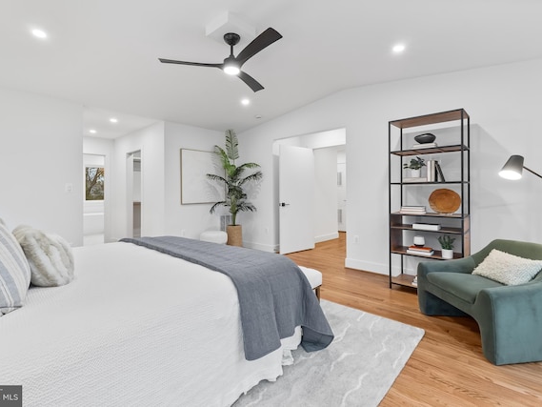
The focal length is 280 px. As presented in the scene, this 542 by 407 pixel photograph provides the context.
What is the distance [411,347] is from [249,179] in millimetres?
4205

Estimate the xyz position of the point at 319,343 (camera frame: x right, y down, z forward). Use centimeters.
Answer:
(34, 98, 197)

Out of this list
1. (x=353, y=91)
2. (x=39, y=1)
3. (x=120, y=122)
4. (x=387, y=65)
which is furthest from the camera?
(x=120, y=122)

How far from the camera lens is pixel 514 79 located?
3068 mm

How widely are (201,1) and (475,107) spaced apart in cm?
313

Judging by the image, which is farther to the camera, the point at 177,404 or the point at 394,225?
the point at 394,225

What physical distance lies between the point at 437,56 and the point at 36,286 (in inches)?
155

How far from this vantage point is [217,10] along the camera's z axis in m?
2.26

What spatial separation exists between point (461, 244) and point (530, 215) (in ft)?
2.38

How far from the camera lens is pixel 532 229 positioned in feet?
9.92

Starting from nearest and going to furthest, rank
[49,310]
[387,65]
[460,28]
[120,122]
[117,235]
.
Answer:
[49,310] → [460,28] → [387,65] → [120,122] → [117,235]

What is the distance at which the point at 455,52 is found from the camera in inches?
116

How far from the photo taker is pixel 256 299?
1.57 meters

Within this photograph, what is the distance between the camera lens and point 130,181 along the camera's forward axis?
6121 millimetres

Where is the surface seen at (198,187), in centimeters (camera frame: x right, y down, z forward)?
(-143, -32, 543)

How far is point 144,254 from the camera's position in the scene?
2.12m

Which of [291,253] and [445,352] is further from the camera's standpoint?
[291,253]

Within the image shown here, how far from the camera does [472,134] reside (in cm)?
331

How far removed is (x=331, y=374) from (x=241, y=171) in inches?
175

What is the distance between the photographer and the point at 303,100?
178 inches

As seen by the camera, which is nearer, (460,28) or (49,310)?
(49,310)

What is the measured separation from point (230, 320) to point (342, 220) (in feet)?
23.9

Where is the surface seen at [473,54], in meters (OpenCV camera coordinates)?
(2.08, -1.53, 2.95)
